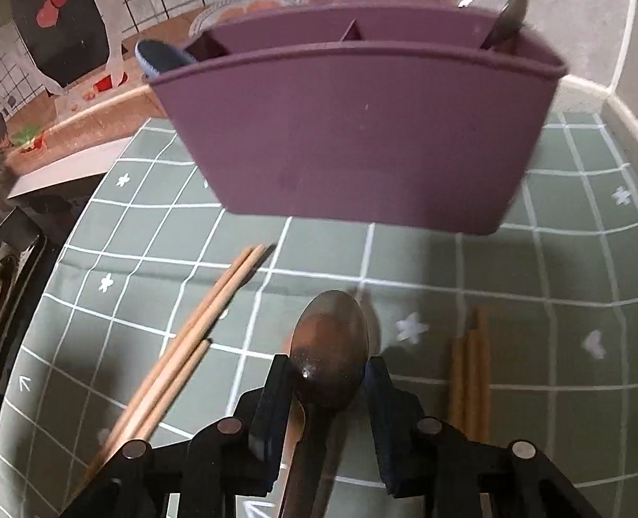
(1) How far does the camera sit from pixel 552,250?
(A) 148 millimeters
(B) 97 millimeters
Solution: A
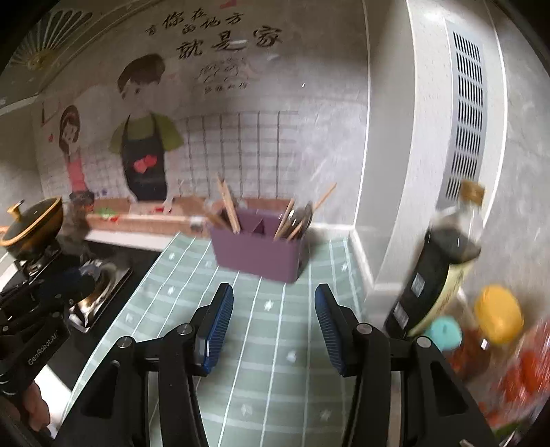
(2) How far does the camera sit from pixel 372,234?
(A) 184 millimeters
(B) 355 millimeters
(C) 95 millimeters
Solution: B
